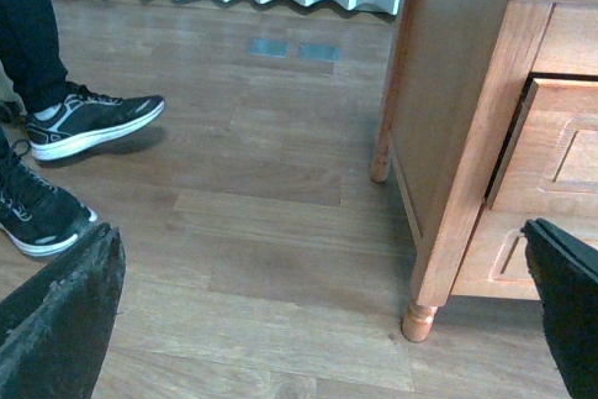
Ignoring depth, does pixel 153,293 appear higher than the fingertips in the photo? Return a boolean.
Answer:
False.
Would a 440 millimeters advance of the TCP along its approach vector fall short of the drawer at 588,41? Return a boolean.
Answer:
False
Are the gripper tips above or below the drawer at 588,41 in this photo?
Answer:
The gripper tips appear below the drawer at 588,41 in the photo.
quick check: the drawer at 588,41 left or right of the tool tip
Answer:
My answer: right.
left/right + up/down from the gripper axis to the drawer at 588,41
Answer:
Move 260 millimeters to the right and 64 millimeters down.
